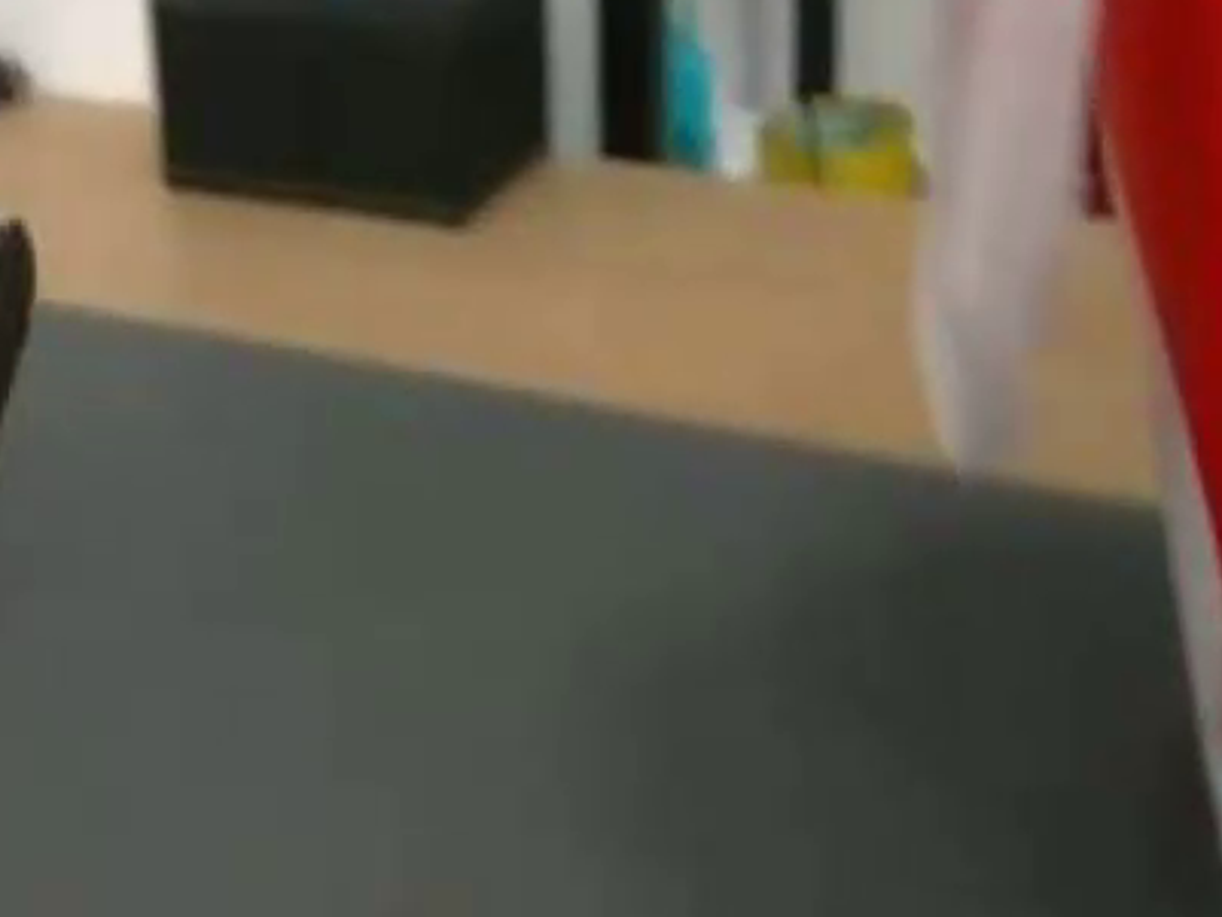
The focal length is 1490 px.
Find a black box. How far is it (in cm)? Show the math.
Location: (342, 71)
Edge pixels: (155, 67), (545, 87)
Span in pixels = √((545 - 155)² + (87 - 67)²) = 391 px
Physical span ≈ 22.6 cm
Depth = focal length × physical span / span in pixels = 1490 × 22.6 / 391 = 86.1 cm
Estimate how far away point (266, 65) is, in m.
0.833
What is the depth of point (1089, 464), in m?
0.572
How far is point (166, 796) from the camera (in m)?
0.448
